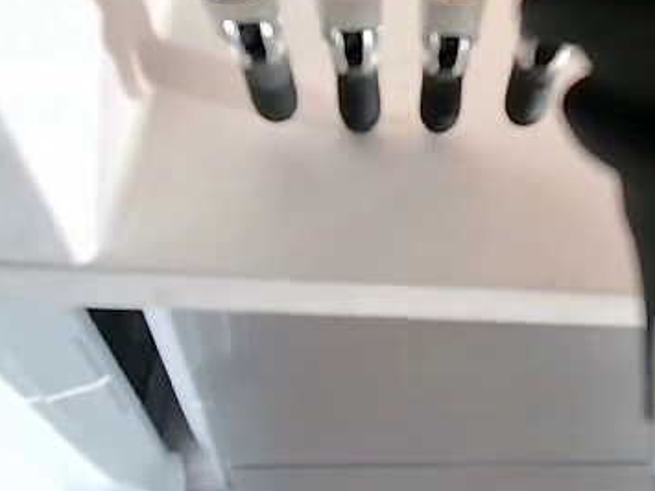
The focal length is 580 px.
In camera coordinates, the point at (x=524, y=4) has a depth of 7.0 cm.
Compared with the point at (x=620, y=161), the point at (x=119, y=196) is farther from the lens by 9.6 cm.
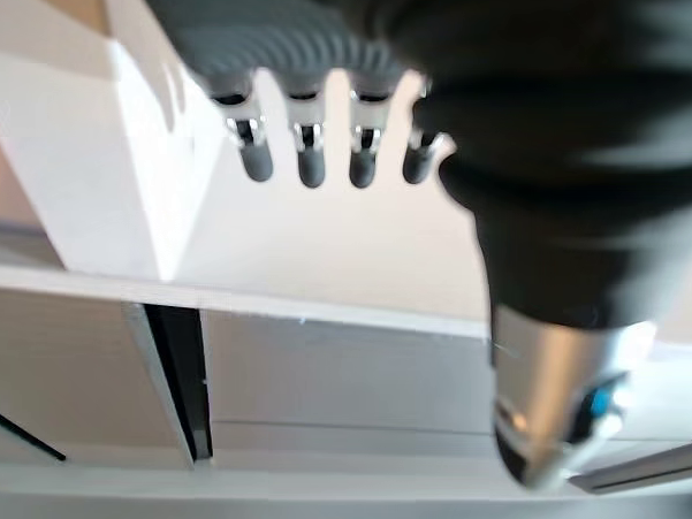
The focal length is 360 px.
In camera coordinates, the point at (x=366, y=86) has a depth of 11.8 cm.
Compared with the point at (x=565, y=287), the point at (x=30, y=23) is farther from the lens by 4.8 cm.
